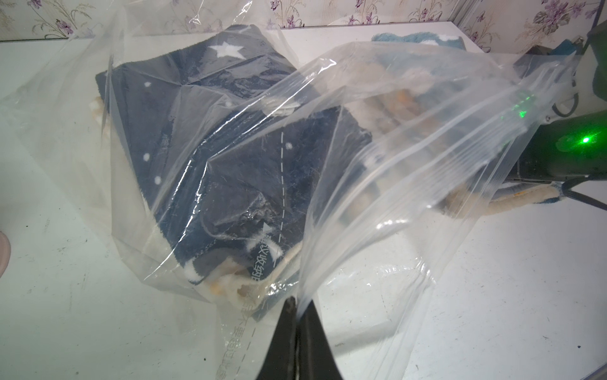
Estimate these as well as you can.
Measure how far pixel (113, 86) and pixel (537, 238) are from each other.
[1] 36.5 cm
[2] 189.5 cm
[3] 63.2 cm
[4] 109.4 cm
3
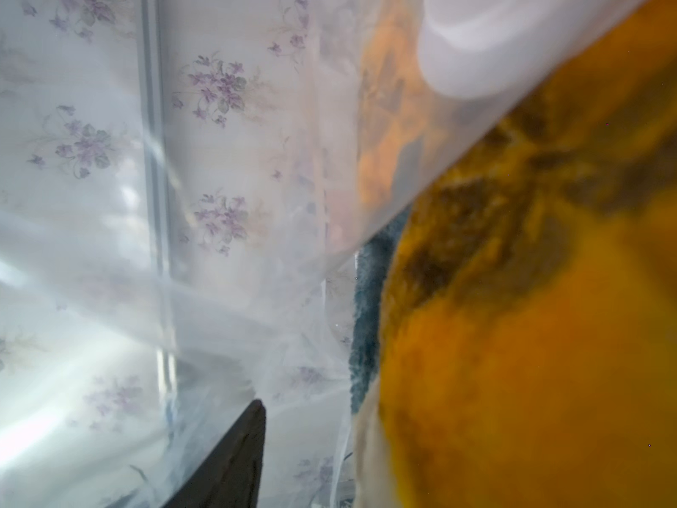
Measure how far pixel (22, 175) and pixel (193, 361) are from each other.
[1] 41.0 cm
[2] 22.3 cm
1
